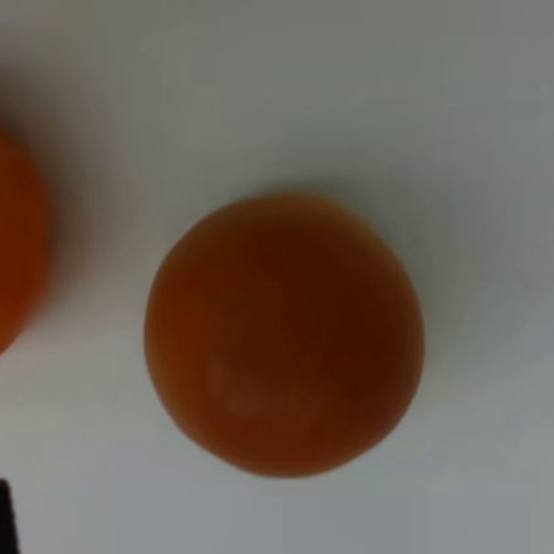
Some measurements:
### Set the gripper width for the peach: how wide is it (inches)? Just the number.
2.6

